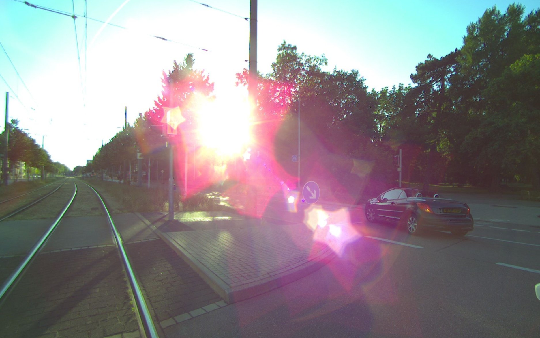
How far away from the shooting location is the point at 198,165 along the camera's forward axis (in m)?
51.1

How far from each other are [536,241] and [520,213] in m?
8.38

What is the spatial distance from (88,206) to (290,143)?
60.9 feet

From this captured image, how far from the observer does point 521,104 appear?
2374 cm

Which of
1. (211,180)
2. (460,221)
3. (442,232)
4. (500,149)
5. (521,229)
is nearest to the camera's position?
(460,221)

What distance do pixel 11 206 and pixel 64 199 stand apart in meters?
3.49

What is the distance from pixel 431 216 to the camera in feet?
25.0

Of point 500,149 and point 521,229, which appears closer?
point 521,229

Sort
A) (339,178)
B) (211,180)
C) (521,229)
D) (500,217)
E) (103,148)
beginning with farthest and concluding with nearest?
(103,148)
(211,180)
(339,178)
(500,217)
(521,229)

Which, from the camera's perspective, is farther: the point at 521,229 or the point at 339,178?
the point at 339,178

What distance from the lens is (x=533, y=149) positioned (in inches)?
808

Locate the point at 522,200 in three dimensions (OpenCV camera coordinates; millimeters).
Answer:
(18949, 2267, 21039)

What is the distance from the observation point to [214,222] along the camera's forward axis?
9191 millimetres

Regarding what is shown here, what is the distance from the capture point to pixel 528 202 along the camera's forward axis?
18.9m

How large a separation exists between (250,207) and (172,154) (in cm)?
5509

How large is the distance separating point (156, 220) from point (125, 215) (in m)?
1.94

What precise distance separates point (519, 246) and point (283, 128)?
22065mm

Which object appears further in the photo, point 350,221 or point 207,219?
point 350,221

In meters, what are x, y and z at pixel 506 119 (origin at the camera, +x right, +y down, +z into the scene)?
(19.56, -3.94, 23.25)

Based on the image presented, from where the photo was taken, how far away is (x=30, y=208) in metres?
12.2

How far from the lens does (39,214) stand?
34.2 feet

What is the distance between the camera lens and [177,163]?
195ft

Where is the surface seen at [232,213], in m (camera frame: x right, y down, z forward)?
(-1.58, 1.79, 11.84)
